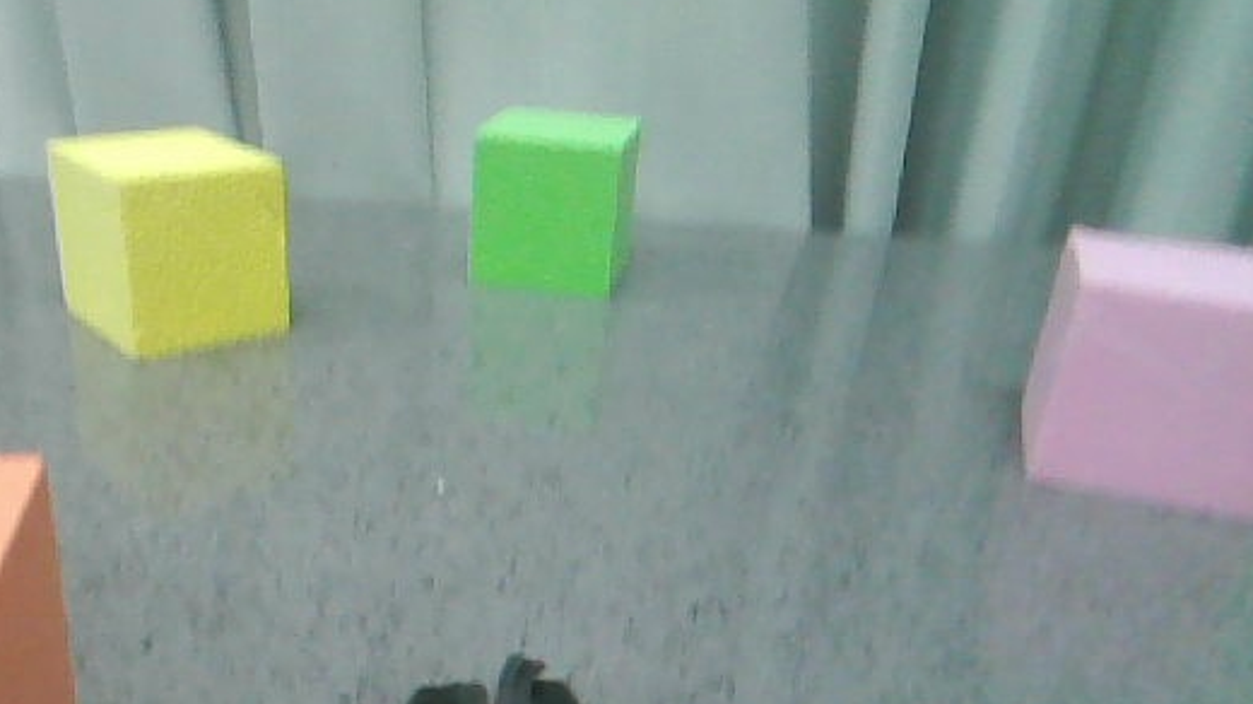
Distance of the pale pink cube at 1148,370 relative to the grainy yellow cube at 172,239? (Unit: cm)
Around 30.2 centimetres, point to point.
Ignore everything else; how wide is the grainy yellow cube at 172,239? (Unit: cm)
Maybe 8.2 centimetres.
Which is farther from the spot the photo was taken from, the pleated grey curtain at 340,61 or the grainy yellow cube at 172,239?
The farther one is the pleated grey curtain.
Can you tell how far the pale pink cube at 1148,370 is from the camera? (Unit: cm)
Roughly 33.3 centimetres from the viewpoint.
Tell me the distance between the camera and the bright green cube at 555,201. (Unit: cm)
Roughly 48.0 centimetres from the viewpoint.
